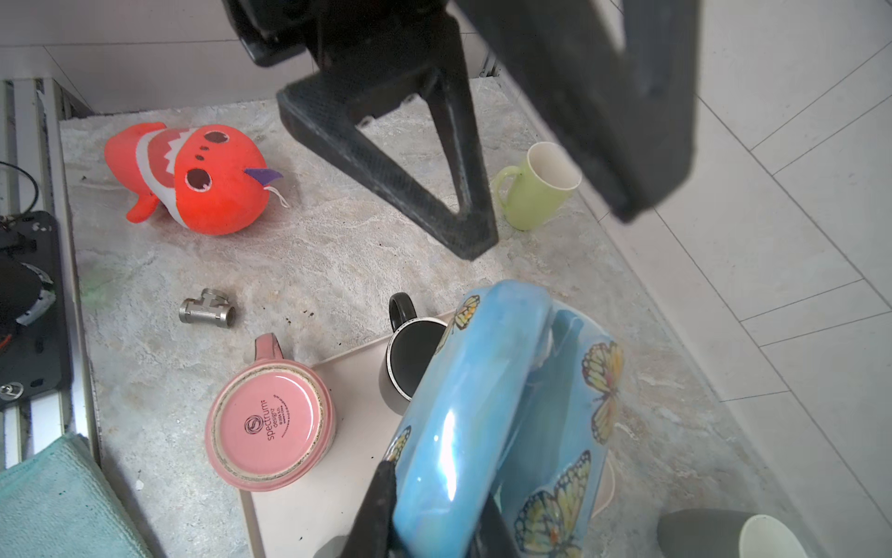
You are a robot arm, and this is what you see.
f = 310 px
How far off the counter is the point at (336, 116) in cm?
30.9 centimeters

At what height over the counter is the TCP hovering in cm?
27.6 centimeters

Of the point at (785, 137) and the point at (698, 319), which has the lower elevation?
the point at (698, 319)

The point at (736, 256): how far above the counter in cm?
11.6 centimeters

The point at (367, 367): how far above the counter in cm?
0.0 centimeters

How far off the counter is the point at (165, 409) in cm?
0.0 centimeters

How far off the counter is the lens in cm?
38.0 centimeters

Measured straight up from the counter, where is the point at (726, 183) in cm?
15.7 centimeters

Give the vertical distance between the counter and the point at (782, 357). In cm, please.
8.7 centimeters

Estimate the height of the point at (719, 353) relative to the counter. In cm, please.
2.4 centimeters

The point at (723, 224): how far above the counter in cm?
12.6 centimeters

